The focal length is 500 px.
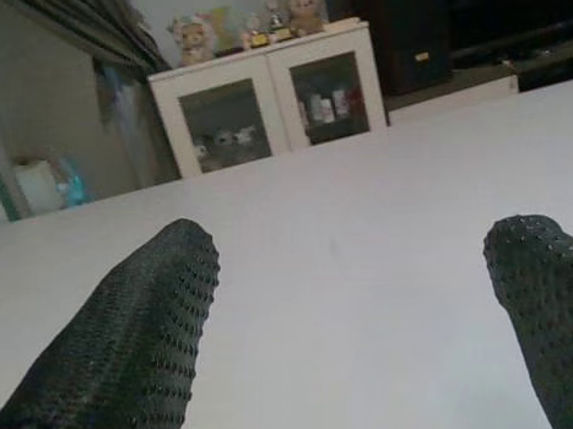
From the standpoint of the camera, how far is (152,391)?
72mm

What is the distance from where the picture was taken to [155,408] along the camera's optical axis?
7.3 centimetres

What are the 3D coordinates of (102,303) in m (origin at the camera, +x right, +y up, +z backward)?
(-0.026, -0.012, -0.072)

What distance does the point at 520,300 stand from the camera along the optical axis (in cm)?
9.0

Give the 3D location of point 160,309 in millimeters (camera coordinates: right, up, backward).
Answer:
(-19, -14, -75)

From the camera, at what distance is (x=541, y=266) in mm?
82

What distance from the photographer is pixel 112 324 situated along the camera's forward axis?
0.223 feet

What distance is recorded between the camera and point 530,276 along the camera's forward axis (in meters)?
0.09

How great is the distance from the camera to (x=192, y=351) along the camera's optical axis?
91 mm

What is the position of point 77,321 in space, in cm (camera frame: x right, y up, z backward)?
(-2.8, -1.4, -7.0)

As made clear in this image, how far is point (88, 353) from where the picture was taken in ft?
0.21

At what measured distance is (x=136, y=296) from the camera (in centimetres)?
7.3
